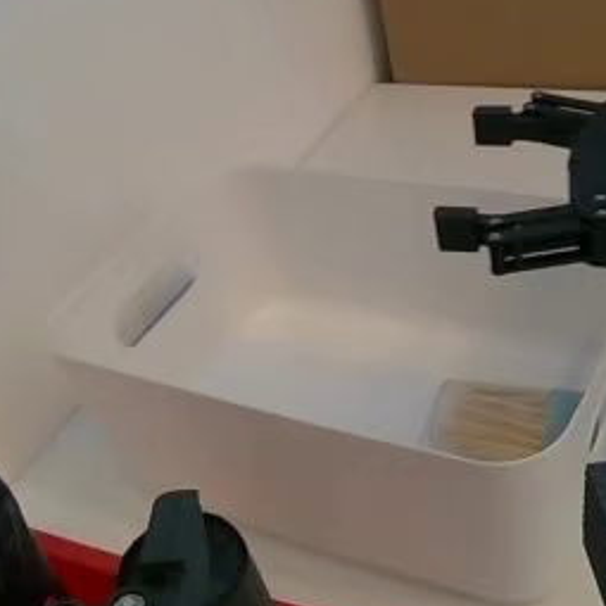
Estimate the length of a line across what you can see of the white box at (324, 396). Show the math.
Real size ≈ 21.5 cm
Opposite edges: (290, 537), (378, 181)
Size in the image = √((378 − 290)² + (537 − 181)²) = 367 px
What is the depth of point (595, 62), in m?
0.875
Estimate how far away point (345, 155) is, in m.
0.871
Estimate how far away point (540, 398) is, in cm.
49.8
